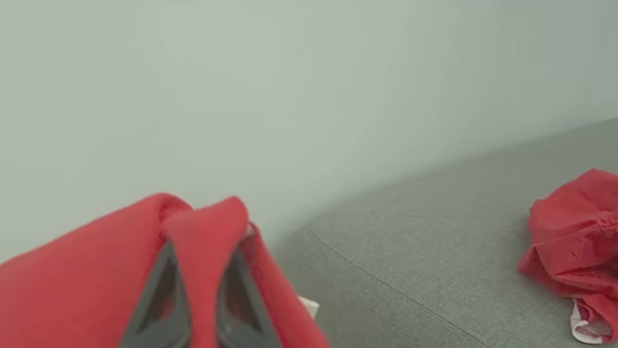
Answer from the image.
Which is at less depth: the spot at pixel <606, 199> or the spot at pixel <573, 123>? the spot at pixel <606, 199>
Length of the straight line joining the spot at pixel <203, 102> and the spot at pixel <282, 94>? 11.2cm
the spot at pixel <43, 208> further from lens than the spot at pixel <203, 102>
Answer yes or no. no
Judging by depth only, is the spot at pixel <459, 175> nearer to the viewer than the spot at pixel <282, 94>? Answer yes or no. no
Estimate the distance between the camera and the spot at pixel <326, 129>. 71.1cm
